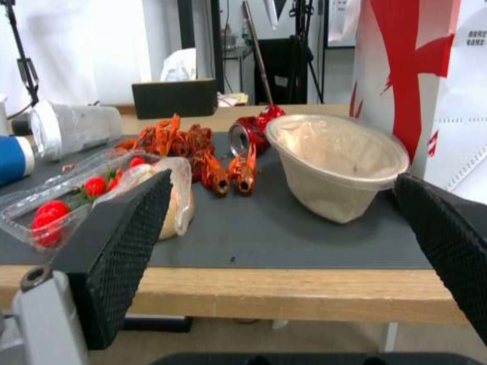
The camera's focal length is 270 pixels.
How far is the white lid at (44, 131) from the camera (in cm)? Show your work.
Actual size ≈ 4.8 cm
Opposite edges: (33, 134), (59, 128)
Size in the image = √((59 − 33)² + (134 − 128)²) = 27 px
Depth = focal length × actual size / size in the image = 270 × 4.8 / 27 = 48.0 cm
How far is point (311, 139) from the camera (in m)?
0.441
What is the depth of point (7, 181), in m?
0.451
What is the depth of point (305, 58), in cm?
212.2
